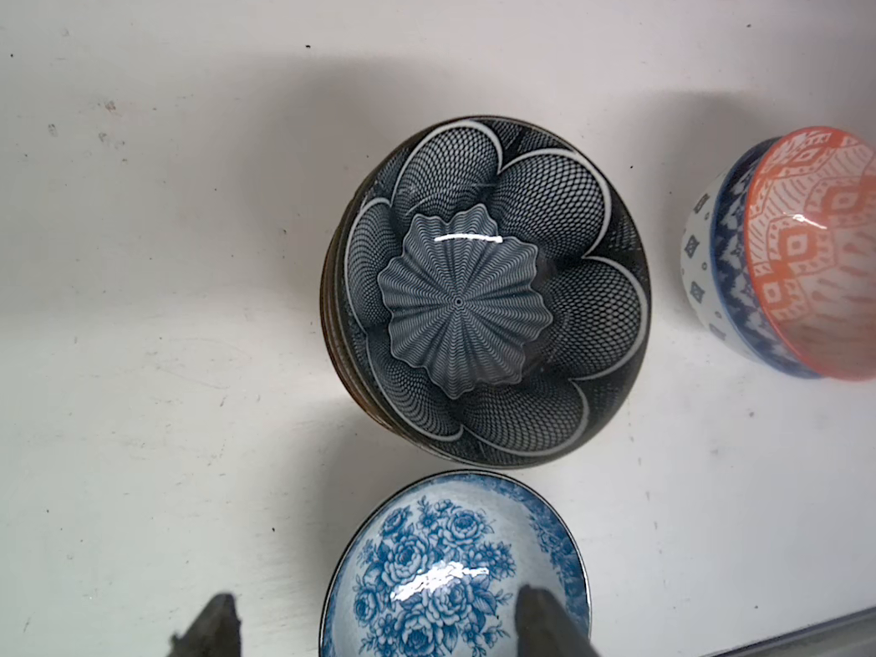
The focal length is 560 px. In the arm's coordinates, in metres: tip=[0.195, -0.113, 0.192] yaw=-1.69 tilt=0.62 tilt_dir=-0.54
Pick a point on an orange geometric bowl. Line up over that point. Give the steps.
Orange geometric bowl: pixel (844, 303)
Going straight down, the gripper lands at: (280, 444)
Error right in the picture ≈ 0.299 m
Error up in the picture ≈ 0.066 m
Picture right, in the arm's axes = (cos(yaw), sin(yaw)) = (cos(-1.69), sin(-1.69)) = (-0.119, -0.993)
Picture up, in the arm's axes = (-sin(yaw), cos(yaw)) = (0.993, -0.119)
Move = error right × picture right + error up × picture up = 0.299 × (-0.119, -0.993) + 0.066 × (0.993, -0.119) = (0.030, -0.305) m
New position = tip + move = (0.195, -0.113) + (0.030, -0.305) = (0.225, -0.418) m
Length of the move = √(0.030² + (-0.305)²) = 0.306 m
Lined up before the move (within 0.02 m)? 0.306 ≥ 0.02, so no
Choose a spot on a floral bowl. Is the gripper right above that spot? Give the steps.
Floral bowl: pixel (482, 290)
Going straight down, the gripper lands at: (280, 444)
Error right in the picture ≈ 0.077 m
Error up in the picture ≈ 0.067 m
Picture right, in the arm's axes = (cos(yaw), sin(yaw)) = (cos(-1.69), sin(-1.69)) = (-0.119, -0.993)
Picture up, in the arm's axes = (-sin(yaw), cos(yaw)) = (0.993, -0.119)
Move = error right × picture right + error up × picture up = 0.077 × (-0.119, -0.993) + 0.067 × (0.993, -0.119) = (0.057, -0.084) m
New position = tip + move = (0.195, -0.113) + (0.057, -0.084) = (0.252, -0.197) m
Length of the move = √(0.057² + (-0.084)²) = 0.102 m
Lined up (within 0.02 m)? 0.102 ≥ 0.02, so no
